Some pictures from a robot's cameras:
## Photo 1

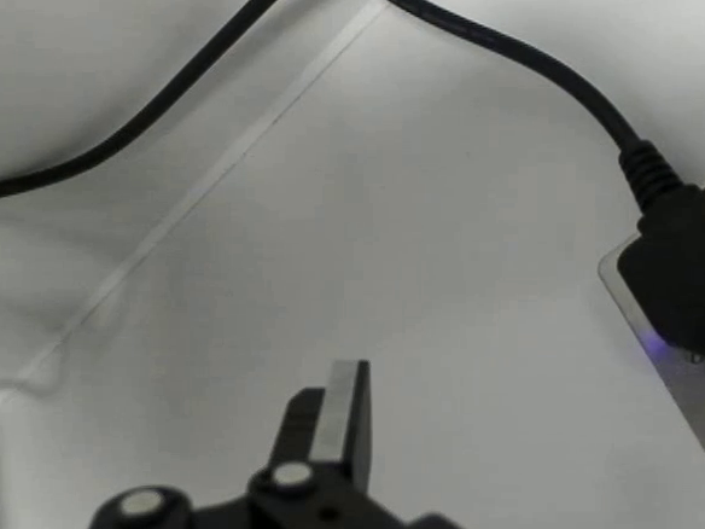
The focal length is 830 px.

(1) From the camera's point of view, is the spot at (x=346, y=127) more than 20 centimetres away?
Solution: yes
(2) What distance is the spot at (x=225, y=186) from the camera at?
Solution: 41.1 centimetres
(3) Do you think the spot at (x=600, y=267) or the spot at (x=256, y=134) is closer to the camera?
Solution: the spot at (x=600, y=267)
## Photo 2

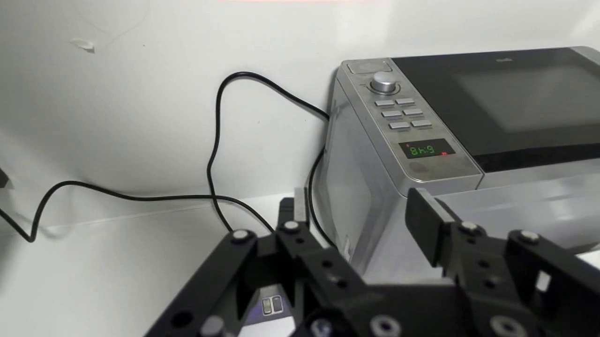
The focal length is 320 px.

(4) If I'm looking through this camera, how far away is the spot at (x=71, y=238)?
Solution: 60.4 centimetres
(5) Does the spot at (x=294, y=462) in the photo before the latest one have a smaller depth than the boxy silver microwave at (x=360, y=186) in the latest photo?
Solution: yes
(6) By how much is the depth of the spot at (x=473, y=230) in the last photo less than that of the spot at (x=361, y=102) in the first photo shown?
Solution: 23.9 centimetres
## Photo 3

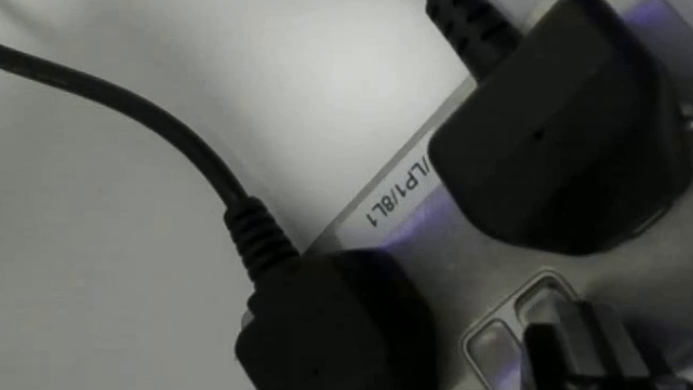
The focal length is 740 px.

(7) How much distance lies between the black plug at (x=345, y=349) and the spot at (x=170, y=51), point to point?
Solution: 11.5 centimetres
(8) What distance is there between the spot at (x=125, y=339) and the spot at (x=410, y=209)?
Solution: 12.1 centimetres
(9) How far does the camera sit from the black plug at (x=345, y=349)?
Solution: 17.9 centimetres
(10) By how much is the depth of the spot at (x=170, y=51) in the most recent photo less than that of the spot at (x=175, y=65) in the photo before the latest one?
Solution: 19.1 centimetres
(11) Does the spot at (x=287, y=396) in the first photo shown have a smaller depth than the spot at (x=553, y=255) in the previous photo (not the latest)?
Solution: no
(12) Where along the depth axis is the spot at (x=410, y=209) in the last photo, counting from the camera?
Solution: 19.4 centimetres
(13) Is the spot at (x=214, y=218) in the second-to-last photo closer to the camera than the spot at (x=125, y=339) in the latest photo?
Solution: no
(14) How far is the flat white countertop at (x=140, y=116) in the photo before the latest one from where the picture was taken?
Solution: 47.7 centimetres
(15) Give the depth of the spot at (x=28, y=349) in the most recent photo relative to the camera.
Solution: 29.1 centimetres
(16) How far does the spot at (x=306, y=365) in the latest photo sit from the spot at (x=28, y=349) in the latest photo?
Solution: 15.2 centimetres
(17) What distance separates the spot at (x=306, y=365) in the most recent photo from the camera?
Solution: 18.5 centimetres
